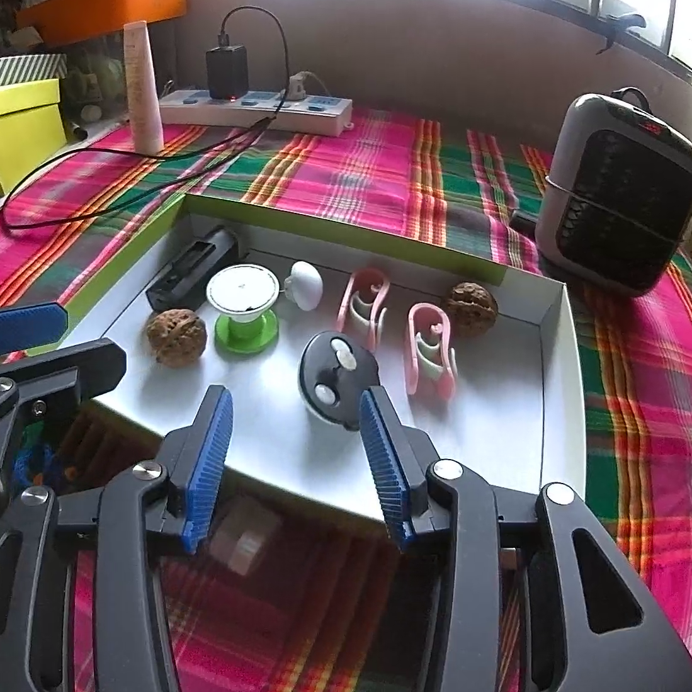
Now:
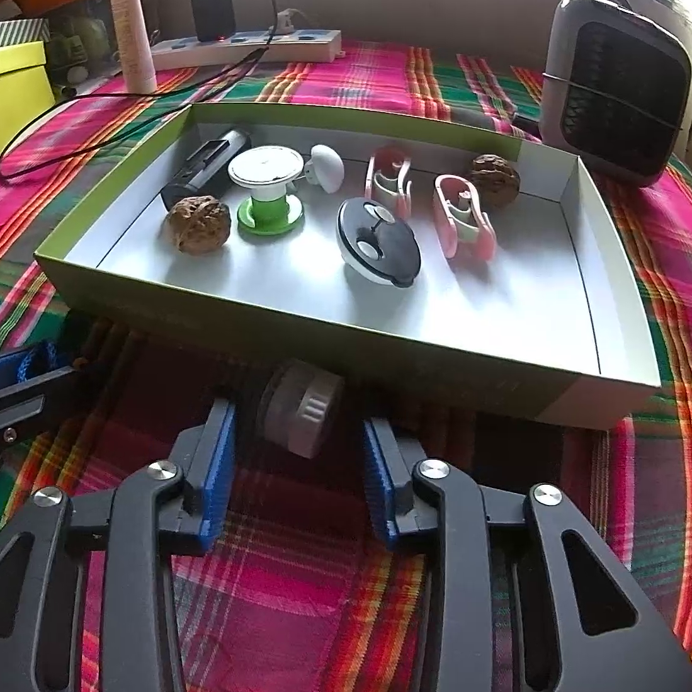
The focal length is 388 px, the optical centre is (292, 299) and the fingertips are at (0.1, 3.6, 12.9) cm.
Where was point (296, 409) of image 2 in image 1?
[235, 545]
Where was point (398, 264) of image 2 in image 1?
[352, 409]
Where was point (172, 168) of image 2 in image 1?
[160, 262]
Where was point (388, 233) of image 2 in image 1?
[348, 375]
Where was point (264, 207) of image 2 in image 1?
[239, 326]
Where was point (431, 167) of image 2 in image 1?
[413, 285]
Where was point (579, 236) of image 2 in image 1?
[549, 371]
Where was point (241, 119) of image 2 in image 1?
[232, 217]
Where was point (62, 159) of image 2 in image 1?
[62, 222]
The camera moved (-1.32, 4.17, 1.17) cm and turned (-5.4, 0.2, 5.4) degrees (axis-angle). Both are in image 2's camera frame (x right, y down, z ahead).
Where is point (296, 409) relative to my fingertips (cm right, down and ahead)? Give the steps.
In image 1: (235, 545)
Lens distortion: too large to triangulate
Estimated depth ≈ 10.4 cm
Right of the camera = (x - centre x) × depth / focal length = (296 - 292) × 10.4 / 388 = 0.1 cm
Down from the camera = (y - centre y) × depth / focal length = (409 - 299) × 10.4 / 388 = 2.9 cm
From the fingertips = (right, down, depth) - fingertips = (0.1, 2.9, 10.4) - (0.1, 3.6, 12.9) = (0.0, -0.7, -2.5) cm
Is that point where the fingertips would close? maybe
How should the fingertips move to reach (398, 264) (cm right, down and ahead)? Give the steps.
In image 1: (352, 409)
Lens distortion: small
With the camera's turn undone = (352, 409) rotated by (5.4, -0.2, -5.4) degrees = (358, 365)
Disparity in y = 365 - 264 = 101 px
Pixels from centre = 365 - 299 = 66 px
Depth = (focal length × move down - pixels from centre × move ahead) / disparity = (388 × 4.17 - 66 × 1.17) / 101 = (1617.96 - 77.22) / 101 = 1540.74 / 101 = 15.3 cm
Right of the camera ≈ 4.3 cm
Down from the camera ≈ -1.4 cm
From the fingertips = (right, down, depth) - fingertips = (4.3, -1.4, 15.3) - (0.1, 3.6, 12.9) = (4.2, -5.0, 2.4) cm
Is that point where the fingertips would close? no
